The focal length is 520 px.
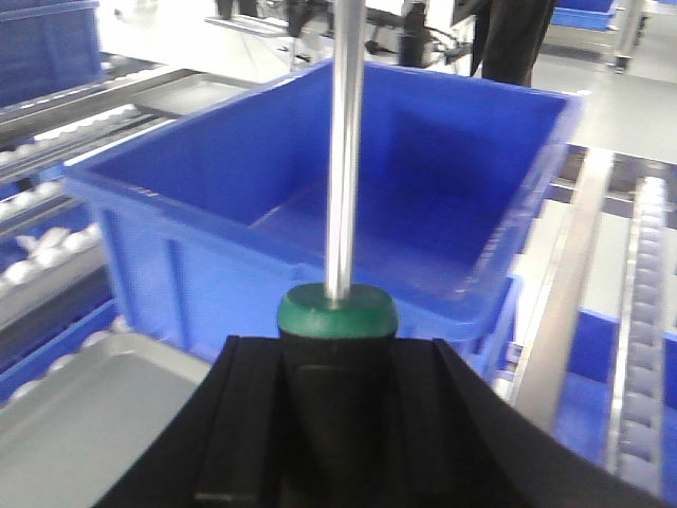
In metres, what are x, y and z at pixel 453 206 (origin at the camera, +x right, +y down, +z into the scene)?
(0.165, -0.042, 0.741)

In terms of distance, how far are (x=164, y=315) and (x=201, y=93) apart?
79.1 centimetres

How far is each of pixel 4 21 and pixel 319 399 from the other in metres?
1.057

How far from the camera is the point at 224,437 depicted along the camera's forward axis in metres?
0.085

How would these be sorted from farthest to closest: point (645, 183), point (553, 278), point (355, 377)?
point (645, 183)
point (553, 278)
point (355, 377)

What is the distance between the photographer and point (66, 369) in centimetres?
45.8

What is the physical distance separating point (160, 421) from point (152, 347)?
0.081 meters

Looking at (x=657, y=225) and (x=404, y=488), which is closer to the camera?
(x=404, y=488)

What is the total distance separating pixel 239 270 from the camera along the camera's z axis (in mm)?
385

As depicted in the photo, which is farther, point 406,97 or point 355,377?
point 406,97

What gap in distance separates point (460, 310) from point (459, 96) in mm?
481

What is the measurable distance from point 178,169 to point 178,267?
0.140 metres

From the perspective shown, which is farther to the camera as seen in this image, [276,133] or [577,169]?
[577,169]

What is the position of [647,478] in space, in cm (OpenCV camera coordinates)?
(24.4, 19.1, 41.2)

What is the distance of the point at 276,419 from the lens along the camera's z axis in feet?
0.311

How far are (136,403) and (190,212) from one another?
0.585ft

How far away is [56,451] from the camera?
403mm

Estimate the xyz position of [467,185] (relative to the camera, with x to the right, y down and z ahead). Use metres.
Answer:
(0.188, -0.073, 0.755)

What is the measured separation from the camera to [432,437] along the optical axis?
0.086 m

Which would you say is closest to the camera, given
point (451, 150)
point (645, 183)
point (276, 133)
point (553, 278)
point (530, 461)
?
point (530, 461)

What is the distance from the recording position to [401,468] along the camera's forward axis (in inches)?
3.20

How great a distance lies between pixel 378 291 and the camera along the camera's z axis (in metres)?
0.118

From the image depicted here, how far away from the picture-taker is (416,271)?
24.58 inches
